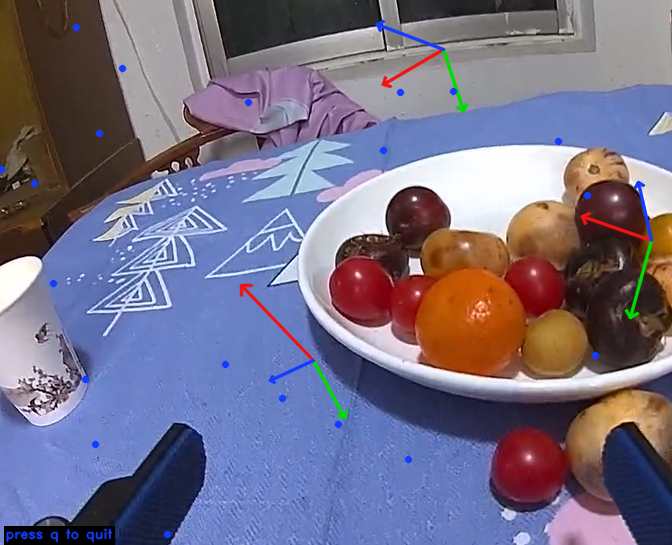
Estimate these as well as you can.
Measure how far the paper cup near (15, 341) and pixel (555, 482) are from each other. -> roughly 26.8 cm
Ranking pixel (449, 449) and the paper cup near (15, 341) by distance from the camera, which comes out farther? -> the paper cup near (15, 341)
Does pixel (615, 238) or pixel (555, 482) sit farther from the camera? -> pixel (615, 238)
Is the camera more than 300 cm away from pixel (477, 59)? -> no
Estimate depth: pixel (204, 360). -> roughly 27.6 cm
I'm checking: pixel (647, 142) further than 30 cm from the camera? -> yes
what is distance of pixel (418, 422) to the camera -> roughly 20.3 cm
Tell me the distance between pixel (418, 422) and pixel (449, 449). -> roughly 2.0 cm
